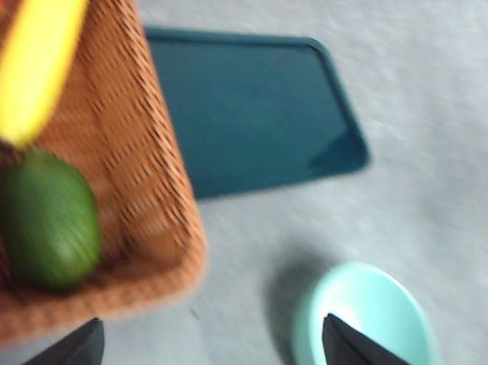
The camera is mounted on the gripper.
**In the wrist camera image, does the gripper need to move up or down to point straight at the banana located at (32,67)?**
Up

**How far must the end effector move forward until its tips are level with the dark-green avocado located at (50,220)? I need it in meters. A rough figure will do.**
0.12 m

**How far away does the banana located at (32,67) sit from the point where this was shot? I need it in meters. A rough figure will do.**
0.27 m

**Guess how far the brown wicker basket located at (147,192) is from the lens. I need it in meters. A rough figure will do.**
0.29 m

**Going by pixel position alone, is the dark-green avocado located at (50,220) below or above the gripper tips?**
Above

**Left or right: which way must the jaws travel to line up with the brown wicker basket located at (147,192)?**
Left

